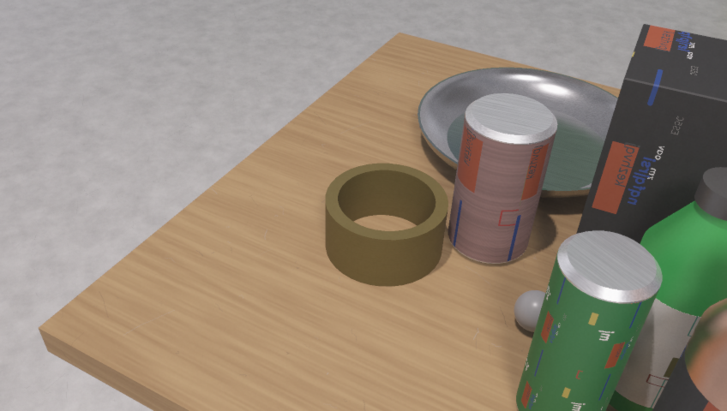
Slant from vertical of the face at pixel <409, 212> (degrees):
0
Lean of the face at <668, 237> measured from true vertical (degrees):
29
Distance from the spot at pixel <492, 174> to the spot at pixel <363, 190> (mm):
121
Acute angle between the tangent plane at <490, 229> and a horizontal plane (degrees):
90
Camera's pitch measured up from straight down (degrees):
51
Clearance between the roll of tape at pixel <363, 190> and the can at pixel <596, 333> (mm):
114
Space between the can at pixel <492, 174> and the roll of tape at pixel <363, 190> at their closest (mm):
6
